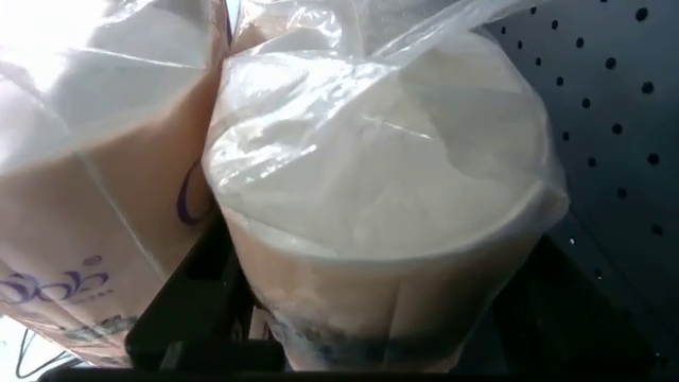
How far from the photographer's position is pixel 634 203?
0.654 ft

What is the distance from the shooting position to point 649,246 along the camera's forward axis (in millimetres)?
193

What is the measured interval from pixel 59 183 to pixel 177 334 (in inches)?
1.53

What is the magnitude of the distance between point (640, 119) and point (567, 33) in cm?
8.1

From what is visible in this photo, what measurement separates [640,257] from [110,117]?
0.262 meters

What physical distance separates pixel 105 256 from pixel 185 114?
42 mm

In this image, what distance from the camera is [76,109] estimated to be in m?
0.072

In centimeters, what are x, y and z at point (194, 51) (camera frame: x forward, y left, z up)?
(9.2, 3.8, 3.7)

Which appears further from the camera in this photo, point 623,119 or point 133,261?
point 623,119

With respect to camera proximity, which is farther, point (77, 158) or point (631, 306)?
point (631, 306)

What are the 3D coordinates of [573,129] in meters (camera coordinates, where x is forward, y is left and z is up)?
(0.236, -0.161, 0.042)

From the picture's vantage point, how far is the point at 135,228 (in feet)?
0.287

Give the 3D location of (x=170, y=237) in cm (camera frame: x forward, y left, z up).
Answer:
(9.8, 4.8, -1.3)

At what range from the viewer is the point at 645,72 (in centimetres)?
18.7

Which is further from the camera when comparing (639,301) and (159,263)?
(639,301)

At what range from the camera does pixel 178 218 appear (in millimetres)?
97

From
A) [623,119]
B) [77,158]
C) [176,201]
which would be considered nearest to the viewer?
[77,158]

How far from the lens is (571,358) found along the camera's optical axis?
6.5 cm

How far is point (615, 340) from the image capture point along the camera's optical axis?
0.066 metres

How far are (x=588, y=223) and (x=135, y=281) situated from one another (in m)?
0.262

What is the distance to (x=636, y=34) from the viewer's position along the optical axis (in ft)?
0.623

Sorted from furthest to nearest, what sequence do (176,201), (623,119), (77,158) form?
(623,119) > (176,201) > (77,158)

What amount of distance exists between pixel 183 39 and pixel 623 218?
0.815 feet
